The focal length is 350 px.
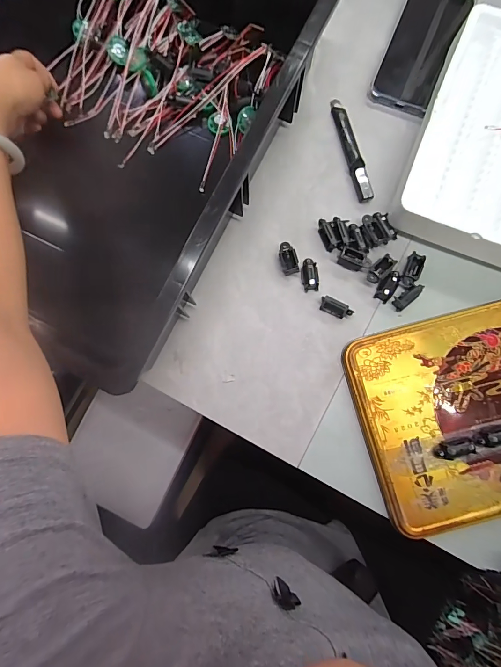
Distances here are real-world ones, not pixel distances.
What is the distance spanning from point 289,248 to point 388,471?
0.805ft

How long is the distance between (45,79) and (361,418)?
19.33 inches

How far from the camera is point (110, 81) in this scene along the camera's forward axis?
1.349 ft

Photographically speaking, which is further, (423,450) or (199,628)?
(423,450)

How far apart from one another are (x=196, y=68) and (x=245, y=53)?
57mm

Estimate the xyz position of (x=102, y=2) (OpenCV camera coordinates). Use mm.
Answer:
(-171, -382, 407)

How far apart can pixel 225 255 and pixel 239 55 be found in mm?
229

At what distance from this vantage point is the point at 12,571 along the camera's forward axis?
0.510 feet

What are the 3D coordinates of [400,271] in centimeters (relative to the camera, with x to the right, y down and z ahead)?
(16.0, -6.6, 37.7)

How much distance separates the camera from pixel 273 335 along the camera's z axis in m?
0.379

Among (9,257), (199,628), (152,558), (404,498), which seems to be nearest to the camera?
(199,628)

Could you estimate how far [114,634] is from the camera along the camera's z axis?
0.530ft

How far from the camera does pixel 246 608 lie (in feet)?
0.743

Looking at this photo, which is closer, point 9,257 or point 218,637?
point 218,637

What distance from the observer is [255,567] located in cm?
26.9

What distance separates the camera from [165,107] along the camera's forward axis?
40.5 centimetres

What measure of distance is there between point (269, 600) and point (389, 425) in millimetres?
185

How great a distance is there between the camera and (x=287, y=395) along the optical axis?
1.215 ft

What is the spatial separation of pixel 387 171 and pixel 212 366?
296 mm

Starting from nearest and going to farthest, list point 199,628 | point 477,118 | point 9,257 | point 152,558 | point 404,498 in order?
point 199,628, point 9,257, point 404,498, point 477,118, point 152,558

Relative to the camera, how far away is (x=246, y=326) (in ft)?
1.253

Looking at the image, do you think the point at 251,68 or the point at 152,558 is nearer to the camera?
the point at 251,68

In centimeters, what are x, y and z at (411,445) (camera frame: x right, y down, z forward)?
(15.6, 10.8, 34.2)
